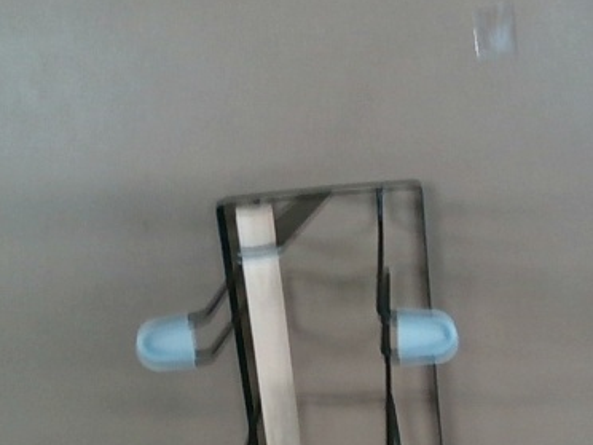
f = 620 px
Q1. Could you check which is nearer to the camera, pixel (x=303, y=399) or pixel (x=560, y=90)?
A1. pixel (x=560, y=90)

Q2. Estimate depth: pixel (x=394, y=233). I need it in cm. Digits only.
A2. 39.1

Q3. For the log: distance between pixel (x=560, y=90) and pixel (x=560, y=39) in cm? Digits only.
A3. 2.9

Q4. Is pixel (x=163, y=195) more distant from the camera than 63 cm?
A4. No

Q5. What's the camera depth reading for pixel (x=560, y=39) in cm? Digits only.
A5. 35.4

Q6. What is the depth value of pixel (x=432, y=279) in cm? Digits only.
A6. 39.1

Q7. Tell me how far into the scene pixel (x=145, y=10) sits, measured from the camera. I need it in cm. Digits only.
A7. 39.4

